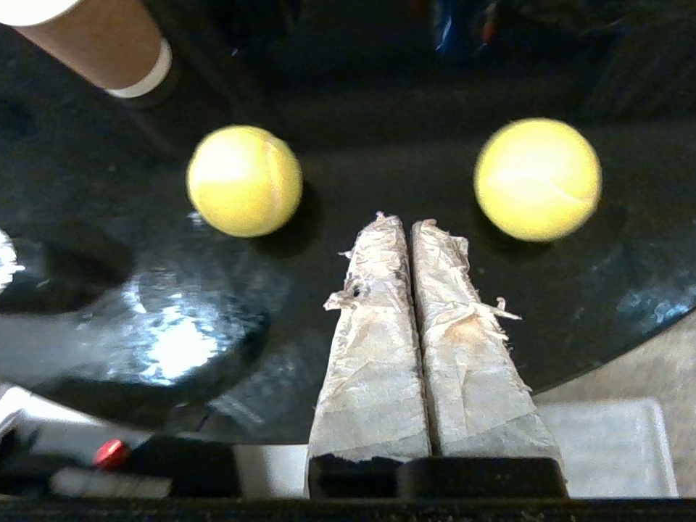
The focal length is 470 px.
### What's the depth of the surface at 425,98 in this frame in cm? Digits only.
33.1

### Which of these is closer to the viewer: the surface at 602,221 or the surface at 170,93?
surface at 602,221

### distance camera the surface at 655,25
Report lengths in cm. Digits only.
31.5

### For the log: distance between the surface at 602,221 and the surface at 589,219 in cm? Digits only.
0.8

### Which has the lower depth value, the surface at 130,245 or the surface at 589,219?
surface at 589,219

